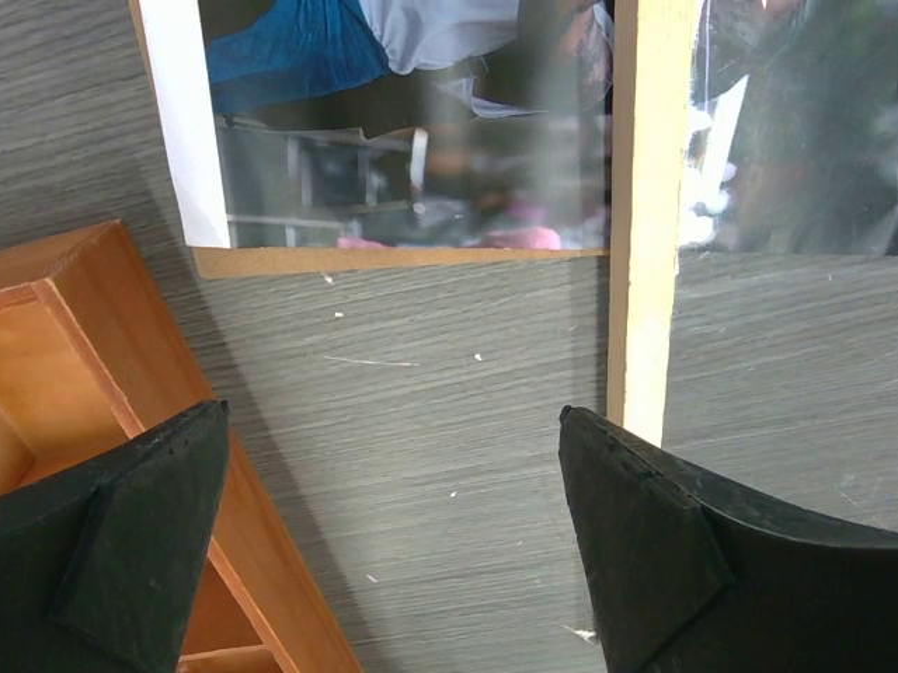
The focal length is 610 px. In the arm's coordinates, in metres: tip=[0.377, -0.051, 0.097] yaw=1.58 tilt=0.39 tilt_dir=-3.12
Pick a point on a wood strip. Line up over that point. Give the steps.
Wood strip: pixel (661, 136)
Going straight down, the gripper lands at: (397, 287)
Error right in the image ≈ 0.075 m
Error up in the image ≈ 0.057 m
Image right, in the arm's axes = (cos(yaw), sin(yaw)) = (cos(1.58), sin(1.58)) = (-0.009, 1.000)
Image up, in the arm's axes = (-sin(yaw), cos(yaw)) = (-1.000, -0.009)
Move = error right × image right + error up × image up = 0.075 × (-0.009, 1.000) + 0.057 × (-1.000, -0.009) = (-0.058, 0.074) m
Goal = tip + move = (0.377, -0.051) + (-0.058, 0.074) = (0.319, 0.023) m
Length of the move = √((-0.058)² + 0.074²) = 0.094 m
Lined up already (within 0.02 m)? 0.094 ≥ 0.02, so no
